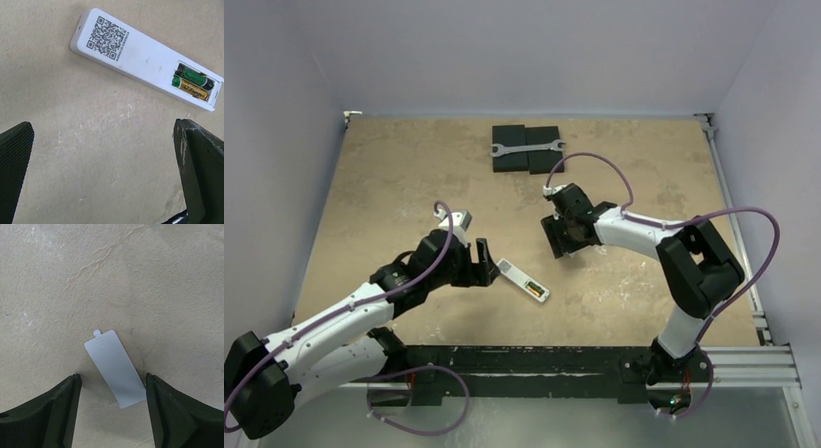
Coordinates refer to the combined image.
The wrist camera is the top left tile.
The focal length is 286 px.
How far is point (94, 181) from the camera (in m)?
0.242
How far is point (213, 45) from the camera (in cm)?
29.1
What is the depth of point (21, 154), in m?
0.125
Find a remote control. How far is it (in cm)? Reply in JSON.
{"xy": [135, 55], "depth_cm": 22.6}
